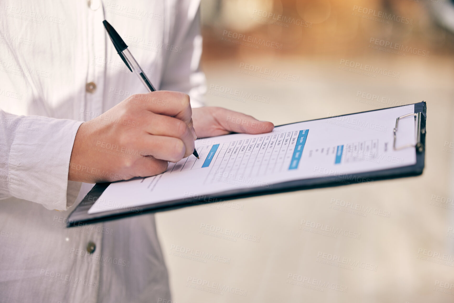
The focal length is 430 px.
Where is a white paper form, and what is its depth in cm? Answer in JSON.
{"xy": [274, 159], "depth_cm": 37.8}
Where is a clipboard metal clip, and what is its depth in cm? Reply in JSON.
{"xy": [416, 132], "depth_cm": 35.3}
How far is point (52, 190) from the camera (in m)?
0.374
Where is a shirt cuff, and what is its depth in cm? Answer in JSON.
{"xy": [42, 160], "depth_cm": 36.4}
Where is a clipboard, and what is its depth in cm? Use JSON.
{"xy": [276, 188], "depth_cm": 32.8}
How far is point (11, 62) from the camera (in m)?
0.421
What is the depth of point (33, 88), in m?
0.437
